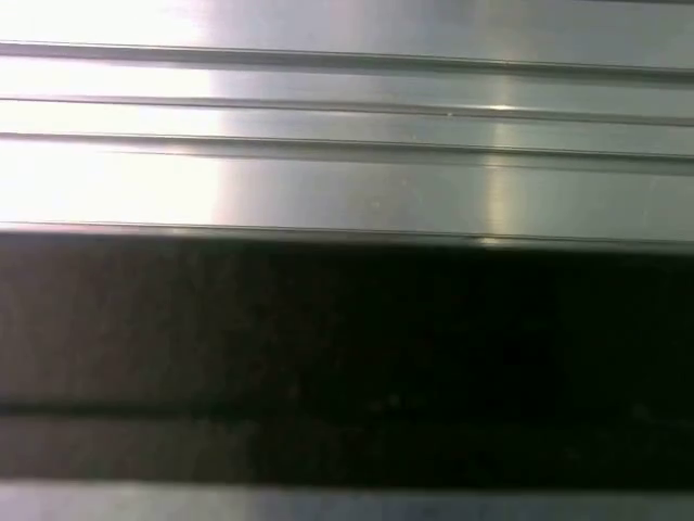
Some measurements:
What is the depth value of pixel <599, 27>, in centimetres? 18.7cm.
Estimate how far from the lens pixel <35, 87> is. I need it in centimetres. 18.6cm.
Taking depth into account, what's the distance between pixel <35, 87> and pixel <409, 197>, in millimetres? 171mm.
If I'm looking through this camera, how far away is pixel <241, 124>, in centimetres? 18.9cm.
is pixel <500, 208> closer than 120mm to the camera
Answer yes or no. No.
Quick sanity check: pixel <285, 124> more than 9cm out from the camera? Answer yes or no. Yes.
